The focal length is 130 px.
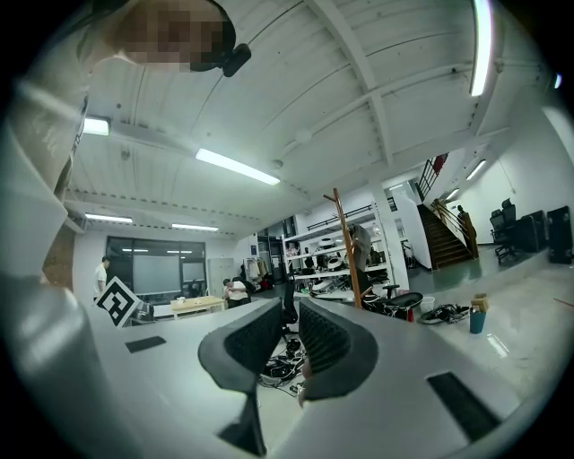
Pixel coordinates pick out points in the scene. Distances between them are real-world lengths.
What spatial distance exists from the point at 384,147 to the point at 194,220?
4.865 metres

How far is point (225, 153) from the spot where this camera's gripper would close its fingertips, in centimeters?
171.9

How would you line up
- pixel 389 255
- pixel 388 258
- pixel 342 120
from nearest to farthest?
pixel 342 120 → pixel 388 258 → pixel 389 255

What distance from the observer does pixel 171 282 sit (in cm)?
364.9

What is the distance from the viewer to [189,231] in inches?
174.31

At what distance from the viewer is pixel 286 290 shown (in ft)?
7.475

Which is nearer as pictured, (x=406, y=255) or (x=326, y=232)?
(x=326, y=232)

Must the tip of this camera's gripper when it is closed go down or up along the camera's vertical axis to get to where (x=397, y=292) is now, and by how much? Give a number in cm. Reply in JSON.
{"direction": "down", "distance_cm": 86.9}

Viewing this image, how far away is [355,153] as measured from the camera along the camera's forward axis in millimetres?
2021

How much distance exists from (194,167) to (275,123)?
4.662ft

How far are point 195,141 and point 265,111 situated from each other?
35.07 inches

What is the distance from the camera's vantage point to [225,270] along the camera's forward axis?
15.081 ft

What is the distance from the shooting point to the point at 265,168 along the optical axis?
216.7 centimetres

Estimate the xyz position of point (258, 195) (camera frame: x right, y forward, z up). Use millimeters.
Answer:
(-713, 3018, 834)

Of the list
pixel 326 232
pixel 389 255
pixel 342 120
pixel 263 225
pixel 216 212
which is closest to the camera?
pixel 342 120

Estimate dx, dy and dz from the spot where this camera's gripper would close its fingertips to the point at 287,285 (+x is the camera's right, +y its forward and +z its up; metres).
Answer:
(-0.032, 2.198, -0.901)

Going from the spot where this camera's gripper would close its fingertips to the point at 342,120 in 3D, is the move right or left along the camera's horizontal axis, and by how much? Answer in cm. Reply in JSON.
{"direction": "right", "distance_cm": 68.3}

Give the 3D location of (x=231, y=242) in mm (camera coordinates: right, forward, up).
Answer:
(-2468, 5496, -453)

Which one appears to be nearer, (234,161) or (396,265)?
(234,161)

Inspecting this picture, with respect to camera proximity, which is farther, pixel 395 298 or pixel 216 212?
pixel 216 212

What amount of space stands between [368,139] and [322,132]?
798mm

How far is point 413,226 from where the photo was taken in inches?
127.53

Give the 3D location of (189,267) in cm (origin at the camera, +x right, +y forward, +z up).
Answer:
(-369.8, 424.9, -132.2)

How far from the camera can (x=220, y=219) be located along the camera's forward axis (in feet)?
11.792

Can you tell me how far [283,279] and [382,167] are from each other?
6004mm

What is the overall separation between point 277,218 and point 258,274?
2978mm

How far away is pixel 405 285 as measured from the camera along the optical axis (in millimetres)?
1718
